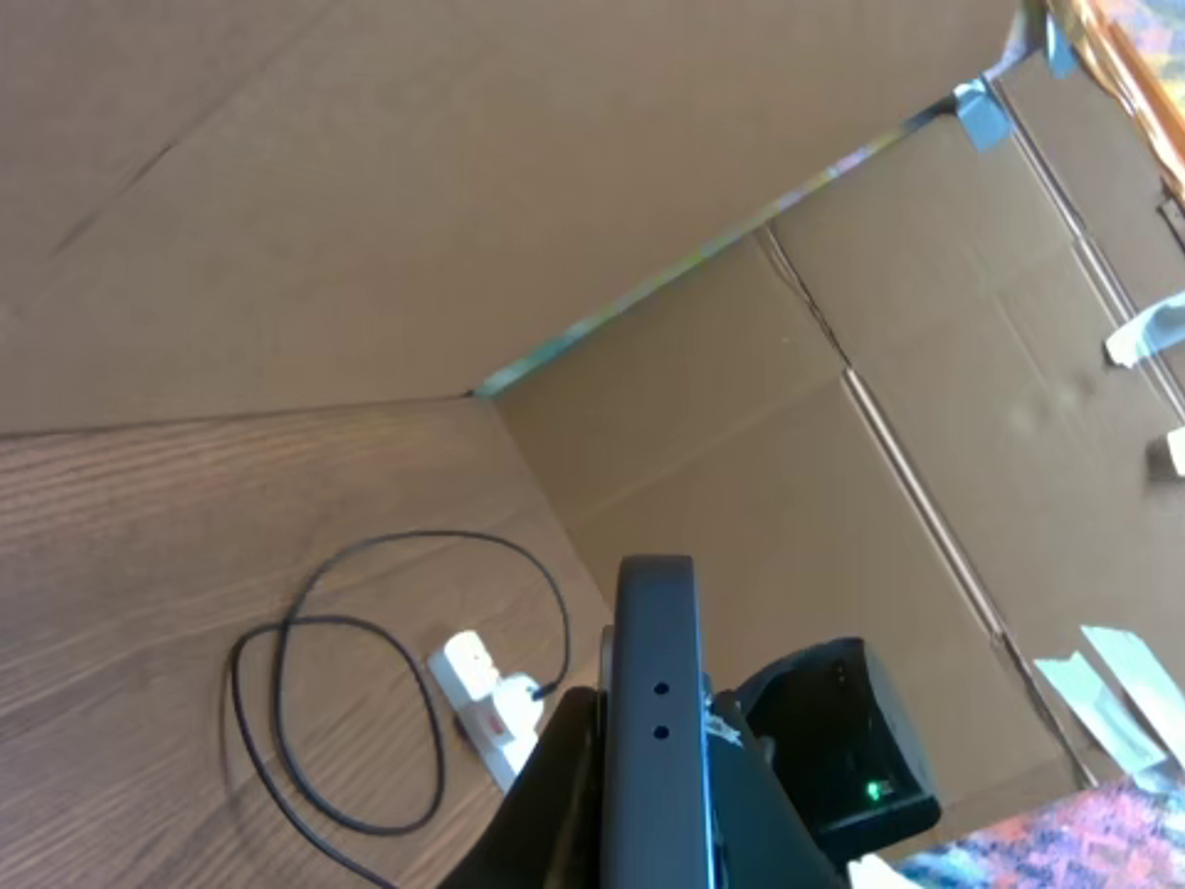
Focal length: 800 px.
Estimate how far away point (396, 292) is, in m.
0.62
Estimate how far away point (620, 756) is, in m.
0.06
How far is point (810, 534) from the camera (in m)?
1.04
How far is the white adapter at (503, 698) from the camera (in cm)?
70.2
